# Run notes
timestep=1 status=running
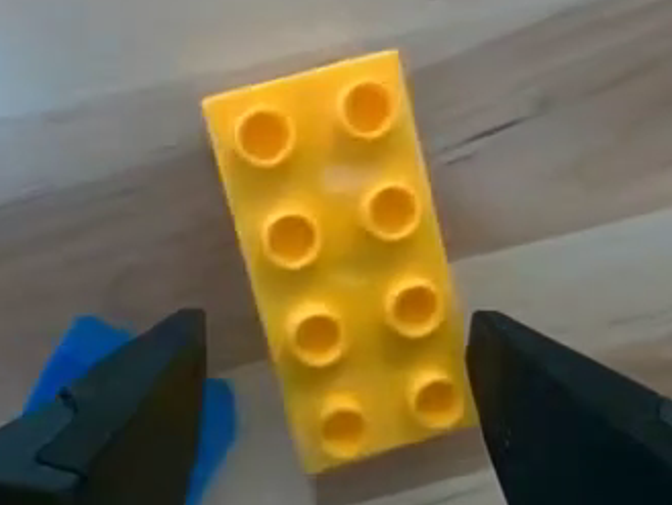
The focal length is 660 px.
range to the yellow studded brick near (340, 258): 10.4cm
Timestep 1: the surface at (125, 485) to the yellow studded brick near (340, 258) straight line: 4.8cm
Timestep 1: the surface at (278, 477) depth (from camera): 13.0cm
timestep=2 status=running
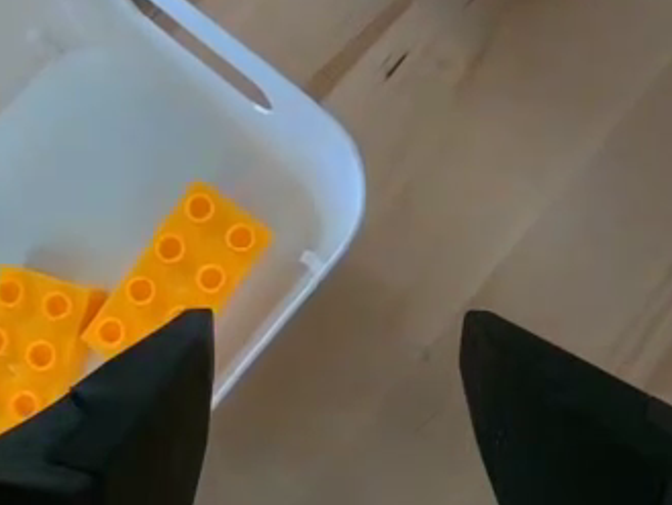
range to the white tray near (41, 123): 23.4cm
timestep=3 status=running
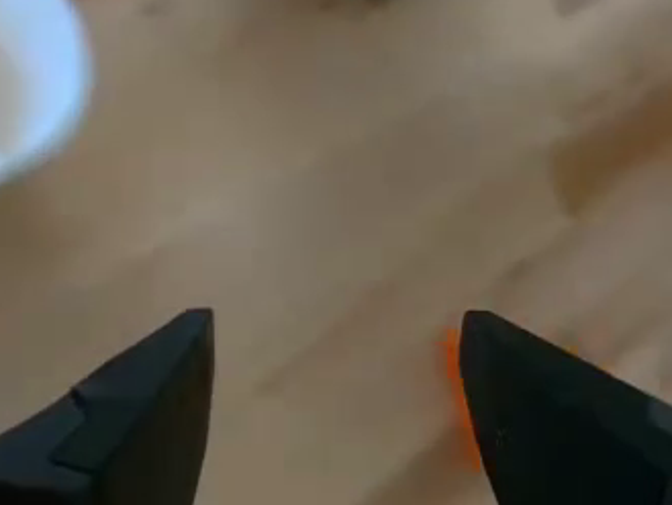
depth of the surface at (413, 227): 29.2cm
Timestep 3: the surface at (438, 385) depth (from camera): 30.1cm
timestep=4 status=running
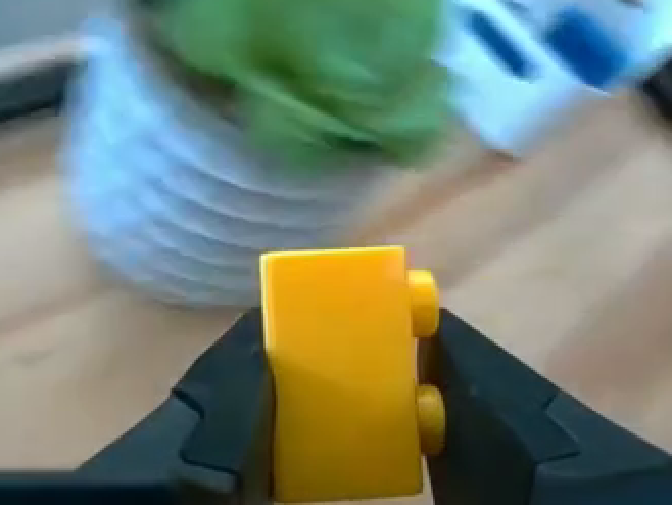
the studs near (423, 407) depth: 8.9cm
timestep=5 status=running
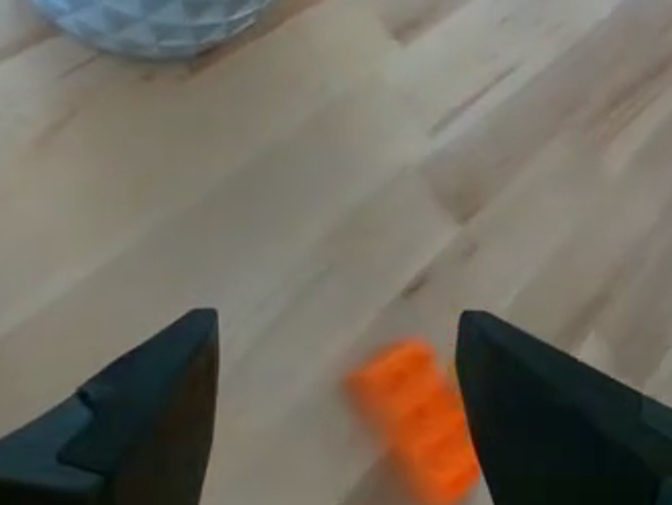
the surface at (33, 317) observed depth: 23.3cm
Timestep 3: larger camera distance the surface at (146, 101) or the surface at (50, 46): the surface at (146, 101)
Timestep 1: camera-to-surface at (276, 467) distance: 12.9cm
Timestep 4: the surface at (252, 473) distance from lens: 7.0cm
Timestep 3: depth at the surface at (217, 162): 24.3cm
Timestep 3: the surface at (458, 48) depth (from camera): 30.4cm
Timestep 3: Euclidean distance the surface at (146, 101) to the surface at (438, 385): 17.5cm
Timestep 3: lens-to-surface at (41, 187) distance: 21.0cm
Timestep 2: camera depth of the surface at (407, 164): 24.3cm
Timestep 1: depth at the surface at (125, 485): 6.8cm
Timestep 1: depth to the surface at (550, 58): 12.6cm
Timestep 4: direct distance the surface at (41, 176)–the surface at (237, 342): 25.5cm
